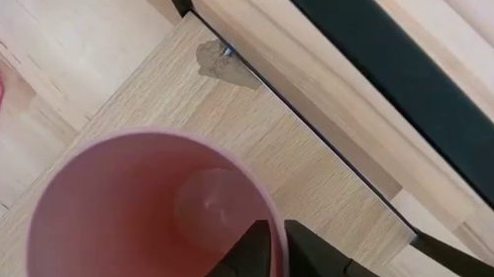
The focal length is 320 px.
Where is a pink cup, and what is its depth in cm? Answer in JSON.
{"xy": [151, 201], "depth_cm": 16.5}
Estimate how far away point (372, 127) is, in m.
0.238
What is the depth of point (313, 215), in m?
0.200
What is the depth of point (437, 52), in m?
0.233
